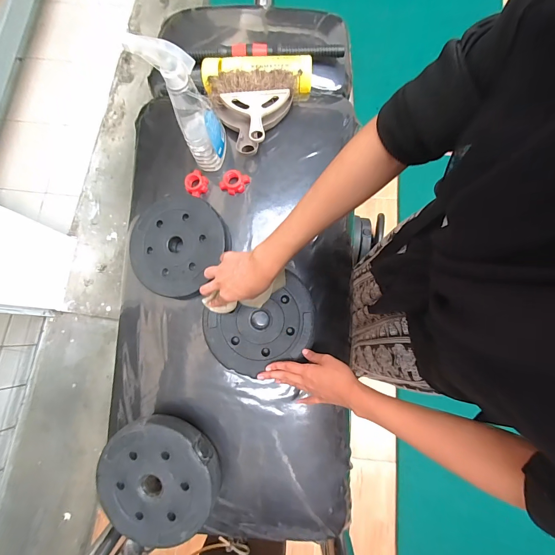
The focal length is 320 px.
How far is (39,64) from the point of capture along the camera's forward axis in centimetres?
168.0

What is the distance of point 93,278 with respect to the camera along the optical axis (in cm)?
118.9

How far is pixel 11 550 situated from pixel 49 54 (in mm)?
2177

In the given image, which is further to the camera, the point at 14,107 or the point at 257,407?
the point at 14,107

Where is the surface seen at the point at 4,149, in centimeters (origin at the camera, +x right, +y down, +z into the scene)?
(-139.4, -65.3, 162.4)

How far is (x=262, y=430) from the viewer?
0.545 meters

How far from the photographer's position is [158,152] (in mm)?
624

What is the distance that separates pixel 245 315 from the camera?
1.756 ft

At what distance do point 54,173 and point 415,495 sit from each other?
215.9 cm

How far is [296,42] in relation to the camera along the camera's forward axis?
71.7 cm

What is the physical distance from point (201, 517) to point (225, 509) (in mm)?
87

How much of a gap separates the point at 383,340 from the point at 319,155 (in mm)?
376

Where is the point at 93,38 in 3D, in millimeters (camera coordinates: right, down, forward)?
(-1022, -1330, 1768)

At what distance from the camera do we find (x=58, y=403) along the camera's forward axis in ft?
3.739

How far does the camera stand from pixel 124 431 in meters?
0.493

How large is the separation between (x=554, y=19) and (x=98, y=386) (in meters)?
1.371

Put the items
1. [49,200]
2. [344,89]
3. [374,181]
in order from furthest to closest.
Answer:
[49,200] > [344,89] > [374,181]

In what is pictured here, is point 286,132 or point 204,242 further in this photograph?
point 286,132

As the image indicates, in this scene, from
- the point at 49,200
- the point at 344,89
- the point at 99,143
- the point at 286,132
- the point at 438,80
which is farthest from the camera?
the point at 49,200

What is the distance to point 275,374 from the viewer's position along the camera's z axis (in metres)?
0.515

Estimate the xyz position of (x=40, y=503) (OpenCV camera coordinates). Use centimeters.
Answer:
(-80.4, 76.7, 108.2)

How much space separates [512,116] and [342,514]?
65.7cm

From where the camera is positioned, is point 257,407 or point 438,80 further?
point 257,407
